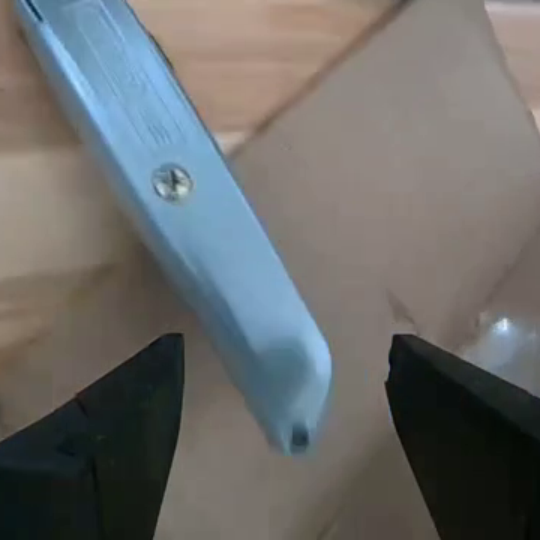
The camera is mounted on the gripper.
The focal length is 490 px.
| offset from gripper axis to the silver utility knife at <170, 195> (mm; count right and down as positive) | [-29, -30] |
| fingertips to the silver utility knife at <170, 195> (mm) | 49 |
